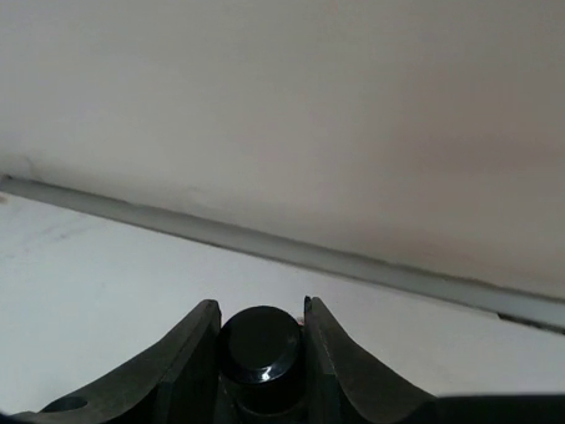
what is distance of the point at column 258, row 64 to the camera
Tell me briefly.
Its depth is about 10.1 inches.
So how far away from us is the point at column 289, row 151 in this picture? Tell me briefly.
The depth is 12.0 inches.
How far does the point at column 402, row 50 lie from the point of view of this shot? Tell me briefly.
Looks like 8.3 inches.
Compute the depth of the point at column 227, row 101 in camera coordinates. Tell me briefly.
11.5 inches.
